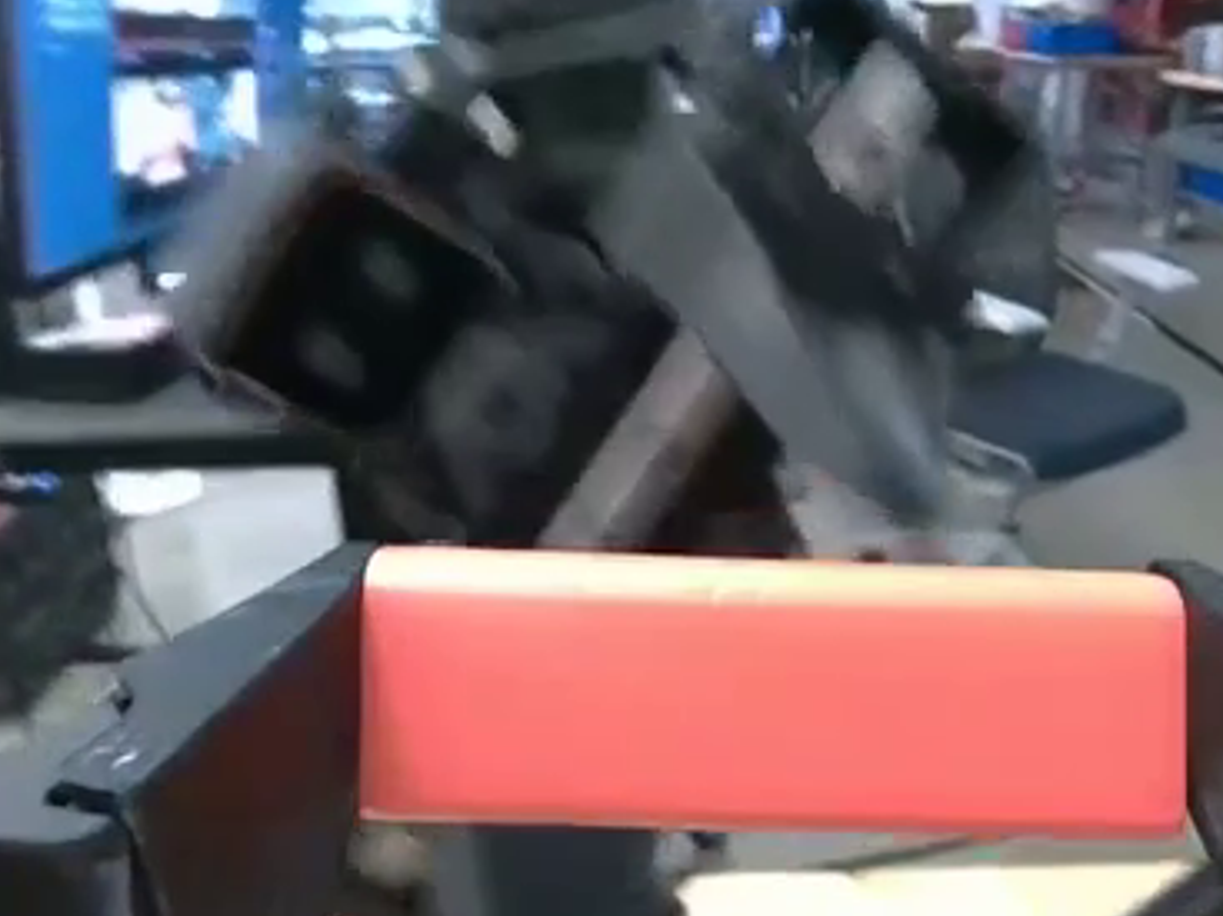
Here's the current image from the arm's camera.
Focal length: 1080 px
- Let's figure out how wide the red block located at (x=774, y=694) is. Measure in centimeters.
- 2.3 centimeters.
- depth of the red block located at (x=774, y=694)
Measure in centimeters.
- 9.3 centimeters.
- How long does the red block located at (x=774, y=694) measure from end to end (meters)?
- 0.073 meters.
